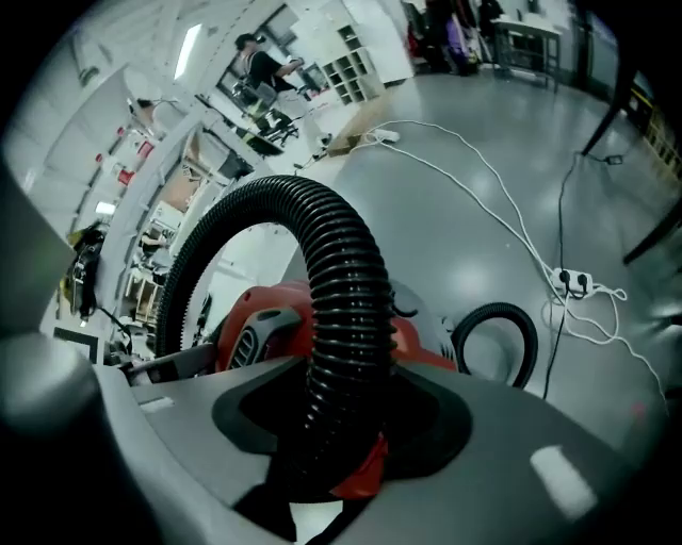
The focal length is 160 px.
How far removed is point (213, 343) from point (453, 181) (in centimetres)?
88.8

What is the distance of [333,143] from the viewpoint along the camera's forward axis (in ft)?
5.06

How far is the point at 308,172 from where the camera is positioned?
1743 mm

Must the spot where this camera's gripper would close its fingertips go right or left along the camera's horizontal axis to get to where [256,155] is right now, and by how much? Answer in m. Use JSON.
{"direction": "left", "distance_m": 0.357}

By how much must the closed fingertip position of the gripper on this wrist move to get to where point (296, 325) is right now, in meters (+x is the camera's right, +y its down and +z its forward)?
(-0.030, -0.011, 0.022)

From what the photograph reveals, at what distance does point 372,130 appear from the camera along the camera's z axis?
3.059ft

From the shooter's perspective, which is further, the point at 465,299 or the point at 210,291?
the point at 210,291

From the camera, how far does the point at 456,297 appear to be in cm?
42.9

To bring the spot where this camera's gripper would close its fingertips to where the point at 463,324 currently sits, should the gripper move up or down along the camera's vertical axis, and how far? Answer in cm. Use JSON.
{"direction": "down", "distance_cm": 6.9}

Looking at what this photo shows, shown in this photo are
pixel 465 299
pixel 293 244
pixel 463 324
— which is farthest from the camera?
pixel 293 244

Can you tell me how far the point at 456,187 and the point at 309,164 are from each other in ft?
6.27

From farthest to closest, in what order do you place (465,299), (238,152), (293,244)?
(293,244), (238,152), (465,299)

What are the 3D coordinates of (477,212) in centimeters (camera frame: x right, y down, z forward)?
(50.6, -23.5, 46.6)

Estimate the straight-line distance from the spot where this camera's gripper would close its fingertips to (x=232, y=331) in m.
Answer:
0.14

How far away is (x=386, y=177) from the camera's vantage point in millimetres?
719

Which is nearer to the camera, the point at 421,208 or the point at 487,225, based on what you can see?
the point at 487,225

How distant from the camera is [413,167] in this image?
26.02 inches

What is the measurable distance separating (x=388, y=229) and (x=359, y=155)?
2.098 ft

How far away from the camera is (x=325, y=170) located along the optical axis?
62.15 inches

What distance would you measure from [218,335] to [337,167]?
5.877 feet

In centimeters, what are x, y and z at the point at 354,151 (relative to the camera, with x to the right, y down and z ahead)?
(8.7, -83.8, 92.2)

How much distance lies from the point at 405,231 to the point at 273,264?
34.62 inches

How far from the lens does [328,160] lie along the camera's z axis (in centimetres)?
163.7

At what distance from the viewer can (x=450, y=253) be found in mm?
478

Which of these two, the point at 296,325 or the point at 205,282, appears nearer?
the point at 296,325

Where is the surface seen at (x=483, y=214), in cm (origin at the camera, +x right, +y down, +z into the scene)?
(52.1, -22.5, 45.4)

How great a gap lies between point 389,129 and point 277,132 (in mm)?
3265
